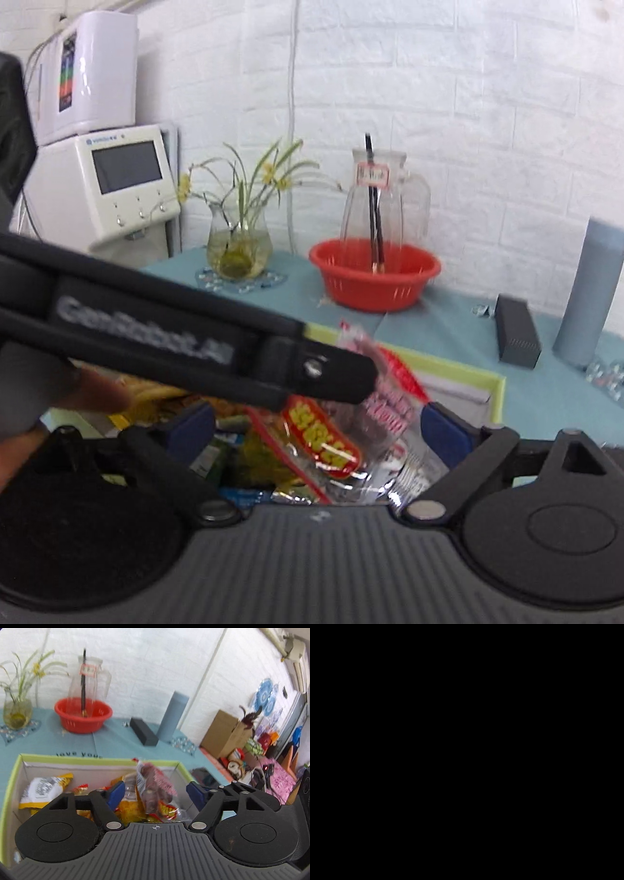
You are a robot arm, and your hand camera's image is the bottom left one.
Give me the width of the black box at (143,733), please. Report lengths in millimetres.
56 mm

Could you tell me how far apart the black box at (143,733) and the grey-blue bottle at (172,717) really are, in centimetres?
12 cm

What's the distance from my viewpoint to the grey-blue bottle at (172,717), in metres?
0.50 m

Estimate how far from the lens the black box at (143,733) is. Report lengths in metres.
0.47 m

